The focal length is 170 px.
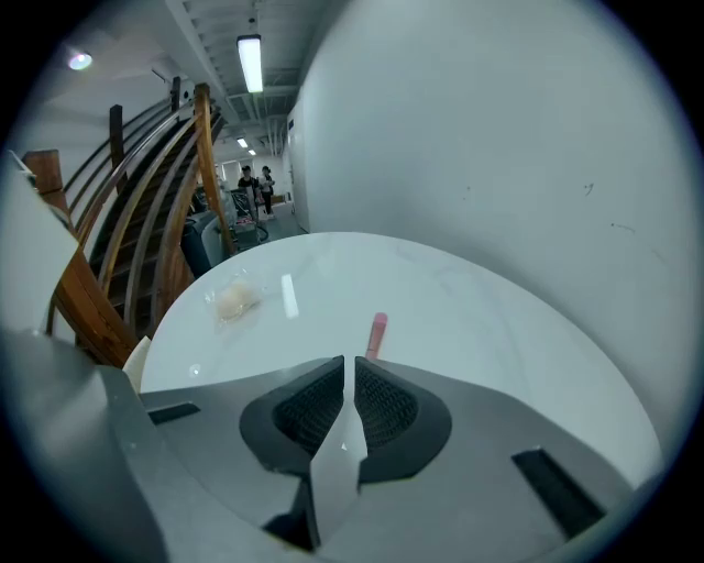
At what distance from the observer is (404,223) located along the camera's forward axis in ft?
1.82

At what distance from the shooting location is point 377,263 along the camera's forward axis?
0.31 meters

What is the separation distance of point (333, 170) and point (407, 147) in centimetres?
76.8

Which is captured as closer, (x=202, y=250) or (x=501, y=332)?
(x=501, y=332)

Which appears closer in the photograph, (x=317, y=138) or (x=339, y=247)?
(x=339, y=247)

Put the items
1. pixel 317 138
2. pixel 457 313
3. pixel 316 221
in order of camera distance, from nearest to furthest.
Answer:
pixel 457 313 < pixel 317 138 < pixel 316 221

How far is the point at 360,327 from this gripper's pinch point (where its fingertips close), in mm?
86

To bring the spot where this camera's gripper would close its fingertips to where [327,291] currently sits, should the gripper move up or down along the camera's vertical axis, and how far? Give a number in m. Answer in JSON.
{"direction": "up", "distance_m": 0.031}

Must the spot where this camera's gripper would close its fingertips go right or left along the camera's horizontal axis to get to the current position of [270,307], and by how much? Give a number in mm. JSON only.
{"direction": "left", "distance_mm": 108}

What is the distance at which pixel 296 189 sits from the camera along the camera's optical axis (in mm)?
2583

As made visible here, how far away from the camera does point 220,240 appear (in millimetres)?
1585

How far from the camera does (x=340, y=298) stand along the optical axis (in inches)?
9.14

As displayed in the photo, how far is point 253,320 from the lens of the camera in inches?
7.73

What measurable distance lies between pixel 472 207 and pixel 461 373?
0.36m

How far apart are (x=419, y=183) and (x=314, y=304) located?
46.7cm

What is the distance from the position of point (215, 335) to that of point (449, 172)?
568mm

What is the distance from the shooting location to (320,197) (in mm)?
1520

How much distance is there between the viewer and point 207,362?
139 millimetres

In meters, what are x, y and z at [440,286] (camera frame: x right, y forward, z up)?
(0.144, 0.251, -0.015)

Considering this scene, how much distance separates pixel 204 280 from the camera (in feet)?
0.88

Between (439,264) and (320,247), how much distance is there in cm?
25.8

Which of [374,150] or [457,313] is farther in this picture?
[374,150]

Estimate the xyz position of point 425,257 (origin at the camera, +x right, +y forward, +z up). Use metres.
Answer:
(0.154, 0.330, 0.041)

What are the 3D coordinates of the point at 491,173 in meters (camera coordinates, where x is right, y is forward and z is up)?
(0.290, 0.251, 0.218)

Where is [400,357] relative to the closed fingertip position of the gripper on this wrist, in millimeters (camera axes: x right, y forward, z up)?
(57, 49, -29)

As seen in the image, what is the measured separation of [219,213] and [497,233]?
8.535 feet

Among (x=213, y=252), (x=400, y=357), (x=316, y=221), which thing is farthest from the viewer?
(x=316, y=221)
